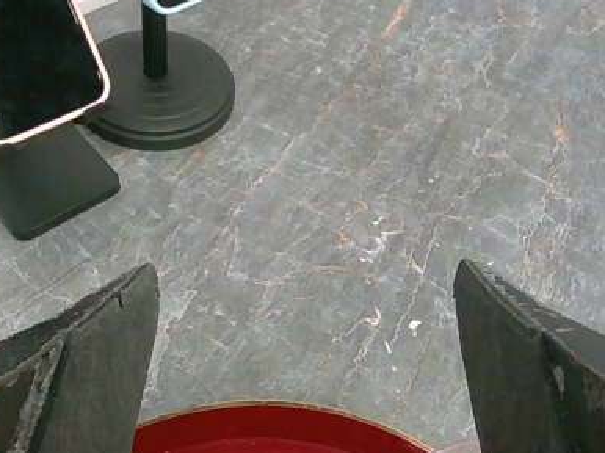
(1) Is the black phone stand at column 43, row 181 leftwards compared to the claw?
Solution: Yep.
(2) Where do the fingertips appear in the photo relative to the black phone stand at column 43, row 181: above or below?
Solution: Below.
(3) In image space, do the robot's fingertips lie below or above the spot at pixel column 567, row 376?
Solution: Above.
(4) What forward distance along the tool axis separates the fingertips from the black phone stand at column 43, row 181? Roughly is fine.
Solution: 17 centimetres.
